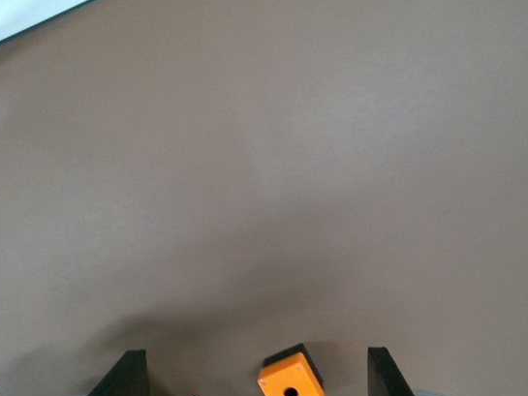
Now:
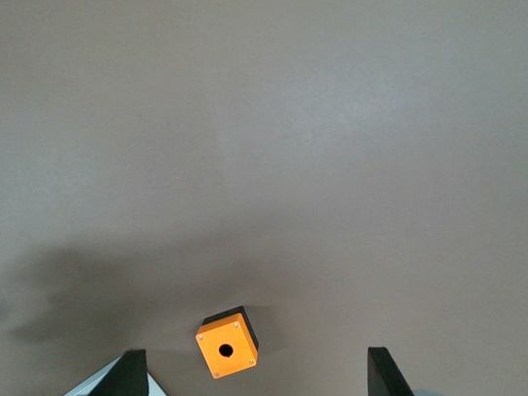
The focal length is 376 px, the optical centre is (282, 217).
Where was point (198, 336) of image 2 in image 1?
[260, 381]
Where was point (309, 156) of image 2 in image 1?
[355, 179]
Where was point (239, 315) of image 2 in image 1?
[300, 354]
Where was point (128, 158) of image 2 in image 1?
[169, 204]
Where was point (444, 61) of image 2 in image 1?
[493, 57]
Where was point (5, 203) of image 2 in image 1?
[57, 262]
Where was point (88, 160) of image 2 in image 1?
[131, 210]
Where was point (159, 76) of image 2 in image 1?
[191, 117]
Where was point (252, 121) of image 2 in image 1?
[290, 150]
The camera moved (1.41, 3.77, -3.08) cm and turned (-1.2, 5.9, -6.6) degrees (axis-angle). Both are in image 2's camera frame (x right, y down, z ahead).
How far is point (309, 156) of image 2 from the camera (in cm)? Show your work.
In image 1: (355, 179)
Lens distortion: small
Without the rotation = (355, 179) rotated by (1.2, -5.9, 6.6) degrees = (320, 178)
Shift in y = 178 - 156 = 22 px
Pixels from centre = 178 - 217 = -39 px
Depth = (focal length * move down - pixels from centre * move ahead) / shift = (376 * 3.77 - (-39) * (-3.08)) / 22 = (1417.52 - 120.12) / 22 = 1297.4 / 22 = 59.0 cm
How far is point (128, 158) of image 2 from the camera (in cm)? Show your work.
In image 1: (169, 204)
Lens distortion: small
Without the rotation = (169, 204) rotated by (1.2, -5.9, 6.6) degrees = (128, 180)
Shift in y = 180 - 158 = 22 px
Pixels from centre = 180 - 217 = -37 px
Depth = (focal length * move down - pixels from centre * move ahead) / shift = (376 * 3.77 - (-37) * (-3.08)) / 22 = (1417.52 - 113.96) / 22 = 1303.56 / 22 = 59.3 cm
